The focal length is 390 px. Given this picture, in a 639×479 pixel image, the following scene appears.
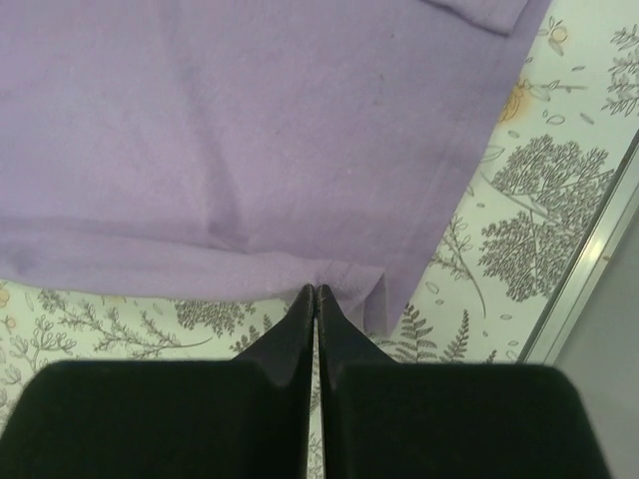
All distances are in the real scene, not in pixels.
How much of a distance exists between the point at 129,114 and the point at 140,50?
0.040 metres

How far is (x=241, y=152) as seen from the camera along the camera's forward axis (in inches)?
9.37

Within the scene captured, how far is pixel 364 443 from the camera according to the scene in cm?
3.0

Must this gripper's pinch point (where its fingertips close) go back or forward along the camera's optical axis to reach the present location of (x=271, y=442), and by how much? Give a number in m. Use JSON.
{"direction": "back", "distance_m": 0.101}

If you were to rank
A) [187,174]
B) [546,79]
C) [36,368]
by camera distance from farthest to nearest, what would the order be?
1. [36,368]
2. [187,174]
3. [546,79]

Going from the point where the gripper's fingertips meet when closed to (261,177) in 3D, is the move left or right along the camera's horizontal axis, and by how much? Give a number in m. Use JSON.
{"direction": "left", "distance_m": 0.034}

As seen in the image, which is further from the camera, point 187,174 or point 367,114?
point 187,174

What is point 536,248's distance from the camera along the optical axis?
21.5 cm

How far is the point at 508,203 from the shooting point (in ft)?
0.706

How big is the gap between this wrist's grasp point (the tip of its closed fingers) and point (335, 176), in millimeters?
100

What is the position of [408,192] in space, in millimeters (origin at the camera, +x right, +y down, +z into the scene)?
(50, -29, 222)

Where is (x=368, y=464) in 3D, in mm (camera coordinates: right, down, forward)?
(4, 16, 29)

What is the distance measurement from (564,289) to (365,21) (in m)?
0.186

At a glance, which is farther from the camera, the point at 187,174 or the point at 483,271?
the point at 187,174

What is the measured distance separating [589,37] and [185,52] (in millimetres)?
226

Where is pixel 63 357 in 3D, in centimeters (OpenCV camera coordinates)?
(-18.0, 8.0, 27.2)

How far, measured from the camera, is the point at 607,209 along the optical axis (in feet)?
0.680

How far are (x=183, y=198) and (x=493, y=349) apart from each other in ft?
0.680

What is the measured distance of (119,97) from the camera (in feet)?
0.807

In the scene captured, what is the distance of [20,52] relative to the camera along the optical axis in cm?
25.1

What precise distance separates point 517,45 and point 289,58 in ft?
0.409

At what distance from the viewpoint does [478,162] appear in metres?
0.214

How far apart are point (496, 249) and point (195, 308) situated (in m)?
0.186

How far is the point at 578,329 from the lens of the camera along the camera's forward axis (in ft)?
0.707

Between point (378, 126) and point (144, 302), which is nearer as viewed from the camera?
point (378, 126)

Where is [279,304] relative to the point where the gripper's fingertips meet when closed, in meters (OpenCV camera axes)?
(-0.024, 0.018, 0.093)

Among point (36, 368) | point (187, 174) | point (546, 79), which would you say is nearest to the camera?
point (546, 79)
